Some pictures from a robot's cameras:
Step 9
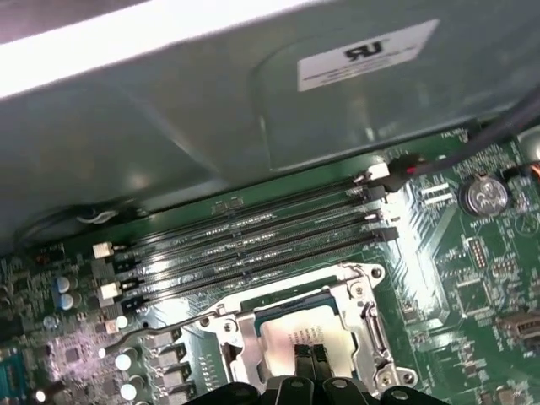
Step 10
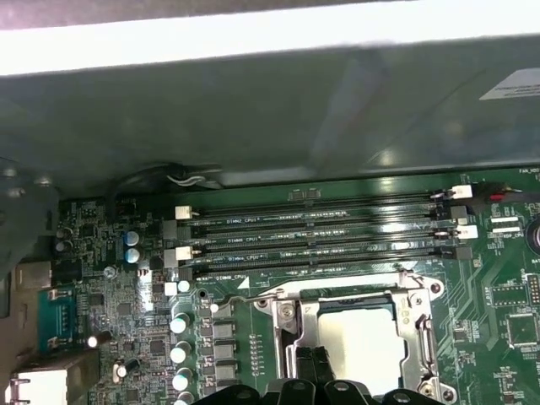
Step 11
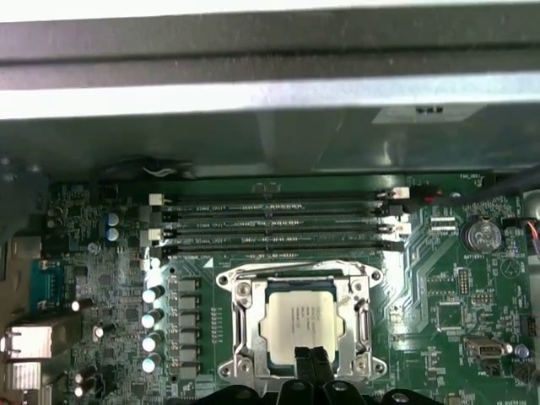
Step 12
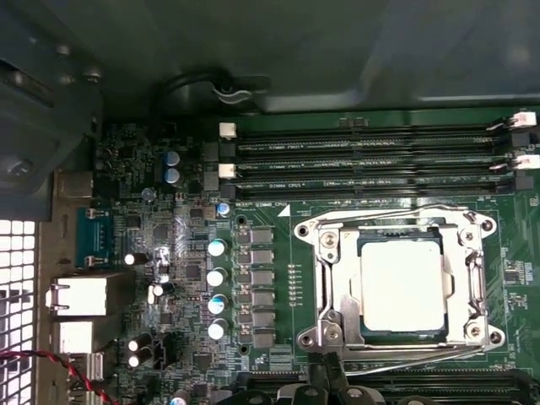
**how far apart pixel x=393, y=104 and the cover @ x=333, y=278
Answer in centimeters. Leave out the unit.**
9.6

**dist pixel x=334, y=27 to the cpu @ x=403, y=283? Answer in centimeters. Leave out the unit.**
11.8

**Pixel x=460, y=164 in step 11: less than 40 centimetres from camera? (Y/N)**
Y

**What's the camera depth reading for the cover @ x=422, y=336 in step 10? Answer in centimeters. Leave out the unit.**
17.3

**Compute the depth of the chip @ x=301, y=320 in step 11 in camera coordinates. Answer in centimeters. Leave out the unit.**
19.7

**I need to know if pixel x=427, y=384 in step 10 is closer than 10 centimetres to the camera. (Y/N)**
N

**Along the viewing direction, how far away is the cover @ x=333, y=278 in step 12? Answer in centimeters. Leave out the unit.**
16.6

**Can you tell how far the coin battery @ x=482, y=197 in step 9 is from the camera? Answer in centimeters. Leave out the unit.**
17.2

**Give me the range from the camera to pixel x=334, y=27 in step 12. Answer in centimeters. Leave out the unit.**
11.3

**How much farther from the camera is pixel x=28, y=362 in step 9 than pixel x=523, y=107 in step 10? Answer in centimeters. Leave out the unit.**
8.1

